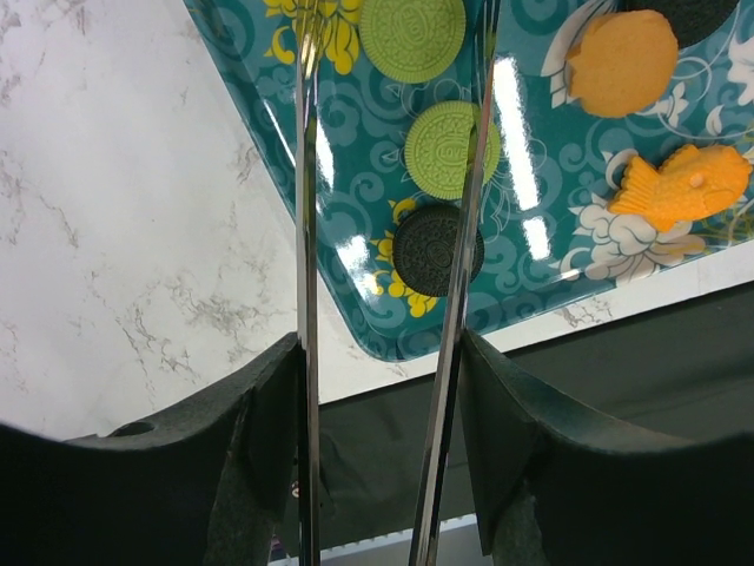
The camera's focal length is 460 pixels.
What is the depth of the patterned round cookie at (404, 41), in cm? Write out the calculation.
Physical size ~ 4.2 cm
Opposite edges: (362, 41), (462, 41)
Apparent size = 462 - 362 = 100 px
Distance from the camera = focal length * physical size / apparent size = 460 * 4.2 / 100 = 19.3 cm
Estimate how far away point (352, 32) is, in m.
0.198
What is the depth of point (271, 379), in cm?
10.4
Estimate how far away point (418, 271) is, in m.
0.231
